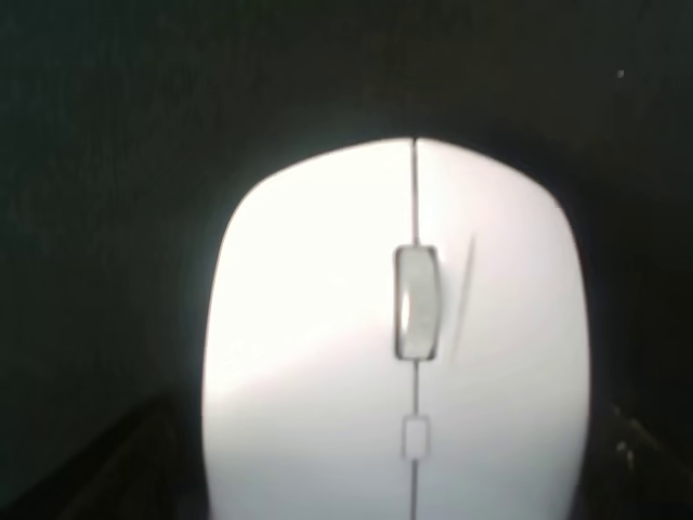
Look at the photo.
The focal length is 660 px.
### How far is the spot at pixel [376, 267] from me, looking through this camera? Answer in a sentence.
In camera coordinates, the spot at pixel [376, 267] has a depth of 9.1 cm.

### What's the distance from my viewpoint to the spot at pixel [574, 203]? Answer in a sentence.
The spot at pixel [574, 203] has a depth from the camera of 11.9 cm.

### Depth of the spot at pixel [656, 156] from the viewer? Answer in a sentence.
The distance between the camera and the spot at pixel [656, 156] comes out to 11.9 cm.

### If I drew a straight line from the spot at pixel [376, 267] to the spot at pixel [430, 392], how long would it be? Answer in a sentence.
The spot at pixel [430, 392] lies at a distance from the spot at pixel [376, 267] of about 1.9 cm.

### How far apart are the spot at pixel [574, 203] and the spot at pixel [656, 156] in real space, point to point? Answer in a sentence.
The estimated distance from the spot at pixel [656, 156] to the spot at pixel [574, 203] is 1.7 cm.

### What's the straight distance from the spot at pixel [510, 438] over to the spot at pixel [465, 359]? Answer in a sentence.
The distance from the spot at pixel [510, 438] to the spot at pixel [465, 359] is 1.2 cm.

